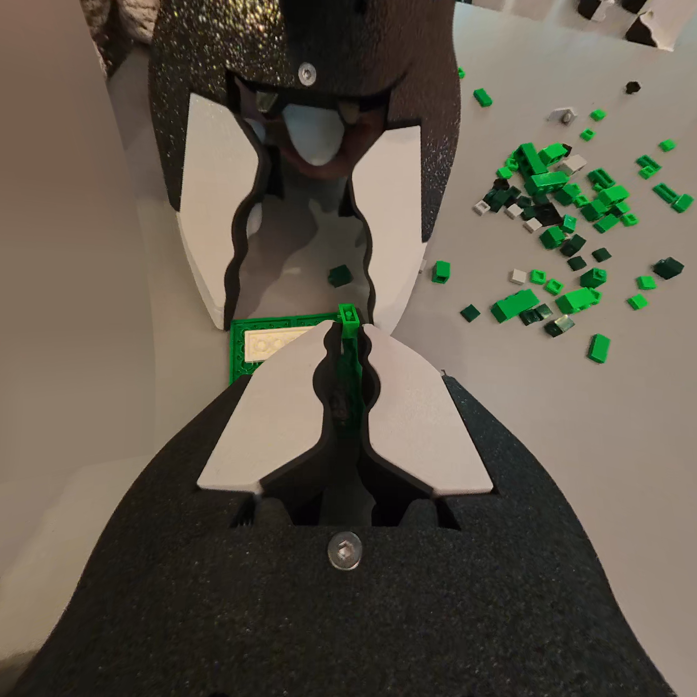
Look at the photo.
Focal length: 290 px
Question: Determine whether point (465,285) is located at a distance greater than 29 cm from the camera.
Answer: No

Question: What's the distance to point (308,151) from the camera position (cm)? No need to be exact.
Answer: Approximately 13 cm

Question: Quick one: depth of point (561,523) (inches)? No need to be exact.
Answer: Approximately 2 in

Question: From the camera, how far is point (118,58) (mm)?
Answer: Approximately 210 mm

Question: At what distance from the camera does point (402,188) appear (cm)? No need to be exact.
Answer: Approximately 11 cm

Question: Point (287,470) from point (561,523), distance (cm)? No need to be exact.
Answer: Approximately 6 cm

